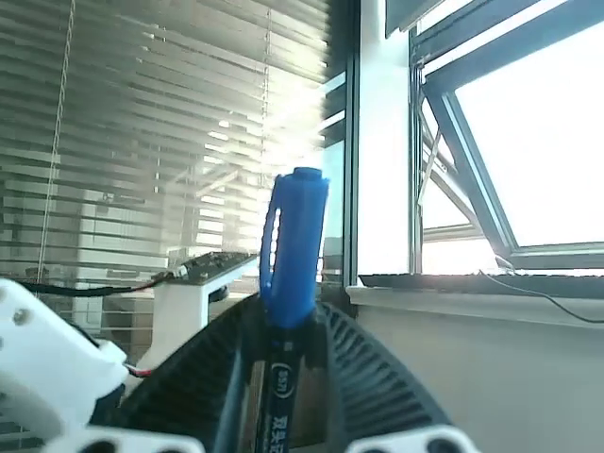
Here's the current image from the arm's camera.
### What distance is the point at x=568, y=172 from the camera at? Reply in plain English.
The point at x=568, y=172 has a depth from the camera of 842mm.

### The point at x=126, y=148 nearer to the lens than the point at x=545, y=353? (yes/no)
no

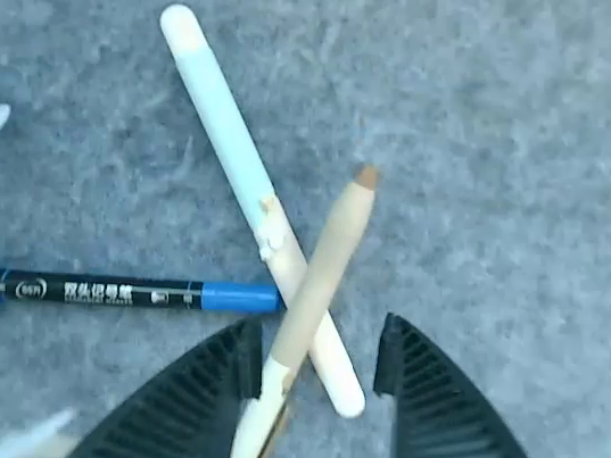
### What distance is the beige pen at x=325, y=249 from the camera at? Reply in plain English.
The beige pen at x=325, y=249 has a depth from the camera of 159mm.

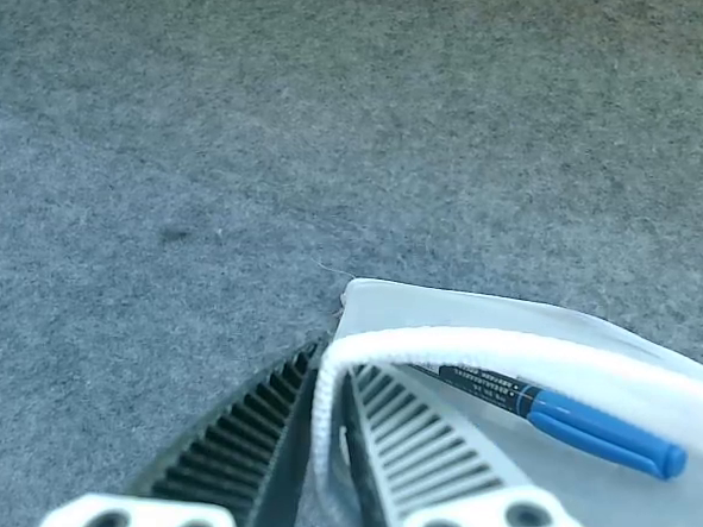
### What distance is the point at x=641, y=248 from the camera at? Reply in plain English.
The point at x=641, y=248 has a depth from the camera of 311mm.

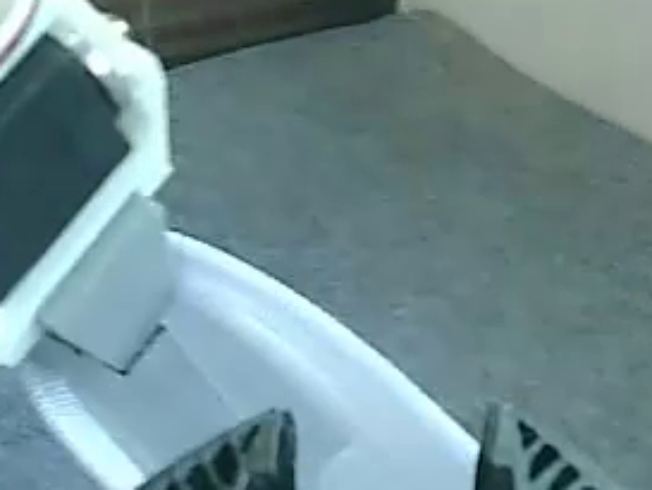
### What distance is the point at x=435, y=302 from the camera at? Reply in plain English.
The point at x=435, y=302 has a depth from the camera of 501mm.

